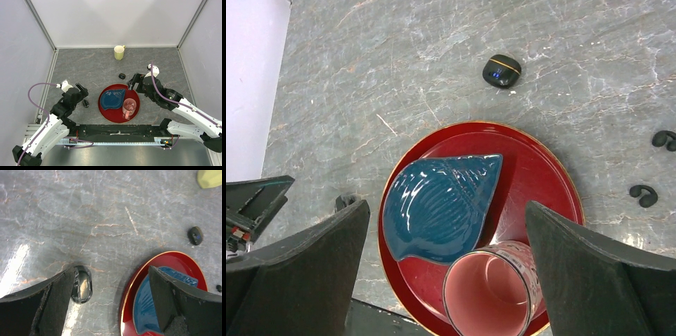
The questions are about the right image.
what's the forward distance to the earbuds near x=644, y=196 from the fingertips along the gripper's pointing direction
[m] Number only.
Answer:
0.09
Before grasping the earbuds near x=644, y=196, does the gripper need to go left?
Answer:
No.
